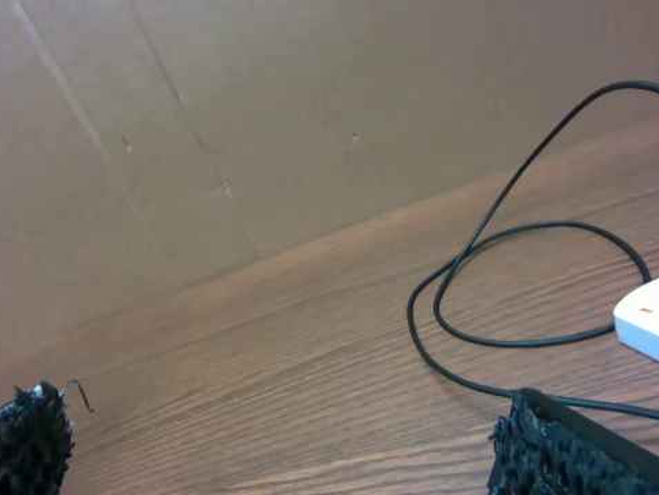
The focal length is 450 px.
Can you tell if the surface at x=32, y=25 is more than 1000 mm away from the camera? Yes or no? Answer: No
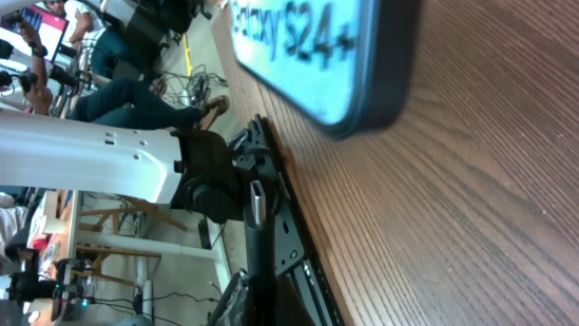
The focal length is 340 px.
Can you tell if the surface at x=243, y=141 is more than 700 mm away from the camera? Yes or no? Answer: No
